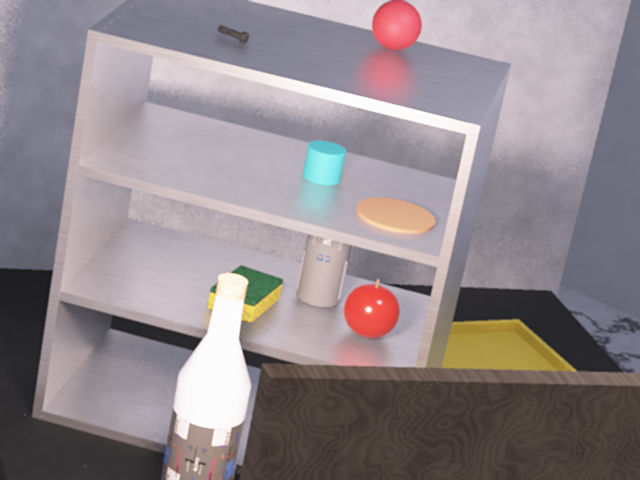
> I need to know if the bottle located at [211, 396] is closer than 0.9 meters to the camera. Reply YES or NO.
NO.
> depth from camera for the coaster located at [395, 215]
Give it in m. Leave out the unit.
2.27
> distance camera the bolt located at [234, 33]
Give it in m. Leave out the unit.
2.24
